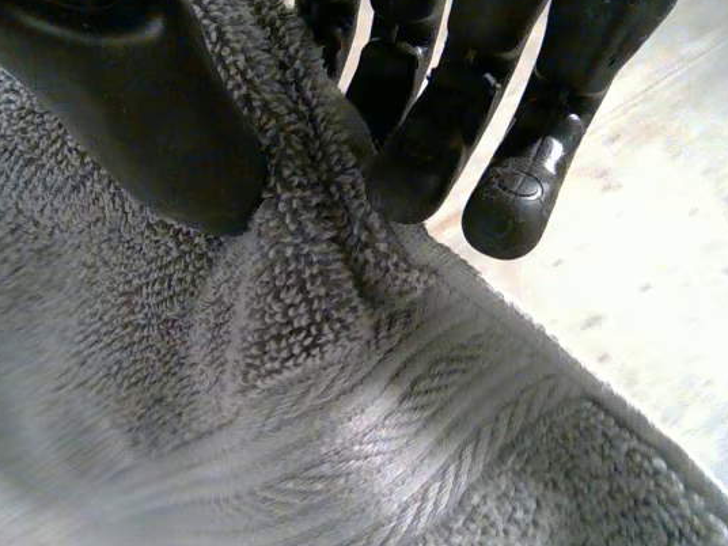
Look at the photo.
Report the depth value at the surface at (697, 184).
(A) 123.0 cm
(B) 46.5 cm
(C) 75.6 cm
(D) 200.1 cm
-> (C) 75.6 cm
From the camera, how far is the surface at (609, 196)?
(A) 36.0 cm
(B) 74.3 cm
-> (B) 74.3 cm
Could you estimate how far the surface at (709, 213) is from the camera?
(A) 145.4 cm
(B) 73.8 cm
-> (B) 73.8 cm
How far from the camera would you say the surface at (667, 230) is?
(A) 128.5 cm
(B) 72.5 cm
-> (B) 72.5 cm
